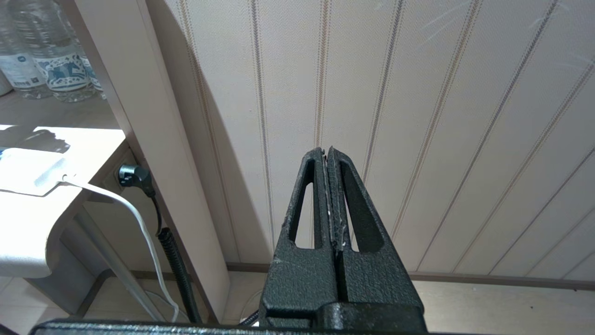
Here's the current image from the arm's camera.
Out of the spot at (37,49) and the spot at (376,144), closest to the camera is the spot at (37,49).
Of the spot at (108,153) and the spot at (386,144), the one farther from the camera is the spot at (386,144).
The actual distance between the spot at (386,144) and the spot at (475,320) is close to seventy-one centimetres.
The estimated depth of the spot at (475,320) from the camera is ninety-five centimetres.
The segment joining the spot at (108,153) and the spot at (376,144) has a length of fifty-one centimetres.
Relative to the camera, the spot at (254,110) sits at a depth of sixty-three centimetres.
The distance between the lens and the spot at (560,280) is one hundred one centimetres.
